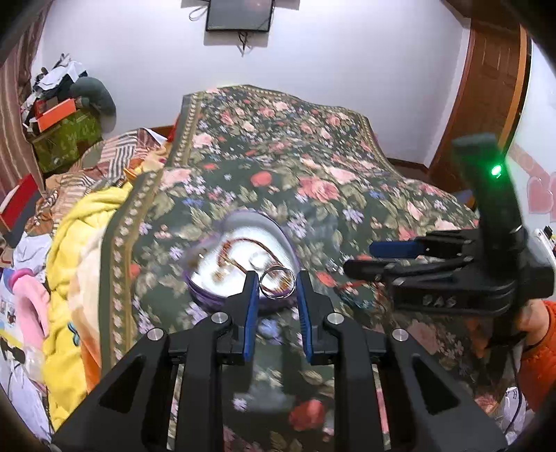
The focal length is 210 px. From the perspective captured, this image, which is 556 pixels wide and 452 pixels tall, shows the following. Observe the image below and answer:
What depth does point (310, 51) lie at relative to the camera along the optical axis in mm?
1089

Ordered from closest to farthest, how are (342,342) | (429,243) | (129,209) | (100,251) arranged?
(342,342)
(429,243)
(100,251)
(129,209)

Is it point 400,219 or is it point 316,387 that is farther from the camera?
point 400,219

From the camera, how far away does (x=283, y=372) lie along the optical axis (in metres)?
0.132

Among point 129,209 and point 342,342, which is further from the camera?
point 129,209

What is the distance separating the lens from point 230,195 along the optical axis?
268mm

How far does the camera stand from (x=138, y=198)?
0.259 metres

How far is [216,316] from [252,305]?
1.7 centimetres

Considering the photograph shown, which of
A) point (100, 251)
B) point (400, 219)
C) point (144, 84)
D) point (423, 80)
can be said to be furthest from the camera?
point (423, 80)

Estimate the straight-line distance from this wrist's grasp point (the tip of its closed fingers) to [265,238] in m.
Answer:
0.078

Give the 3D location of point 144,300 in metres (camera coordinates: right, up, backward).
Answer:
(-0.125, -0.071, -0.160)

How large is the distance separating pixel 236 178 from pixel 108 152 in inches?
32.83

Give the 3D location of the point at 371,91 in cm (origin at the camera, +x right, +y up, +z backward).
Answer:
(73.3, 104.8, -134.2)

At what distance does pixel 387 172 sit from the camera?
0.604 metres

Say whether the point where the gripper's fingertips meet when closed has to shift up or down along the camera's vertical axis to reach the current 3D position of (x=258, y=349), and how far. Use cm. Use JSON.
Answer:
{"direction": "down", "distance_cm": 6.3}

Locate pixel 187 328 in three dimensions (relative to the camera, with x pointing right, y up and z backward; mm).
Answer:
(-74, -84, -147)

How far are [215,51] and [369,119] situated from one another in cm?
130.2

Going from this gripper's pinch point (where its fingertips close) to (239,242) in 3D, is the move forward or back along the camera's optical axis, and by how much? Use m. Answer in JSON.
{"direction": "forward", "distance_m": 0.065}

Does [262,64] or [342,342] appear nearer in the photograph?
[342,342]

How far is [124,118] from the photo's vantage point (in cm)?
111.9

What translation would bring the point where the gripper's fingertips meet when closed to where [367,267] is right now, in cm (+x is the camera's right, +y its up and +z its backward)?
(7.3, -0.1, -3.2)

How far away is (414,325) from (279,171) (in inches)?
10.20

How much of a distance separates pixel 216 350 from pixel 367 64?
1803 mm

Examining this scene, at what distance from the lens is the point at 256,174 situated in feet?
0.944

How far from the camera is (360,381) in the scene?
0.047 m

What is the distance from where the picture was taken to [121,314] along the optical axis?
161mm

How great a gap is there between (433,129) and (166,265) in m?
2.480
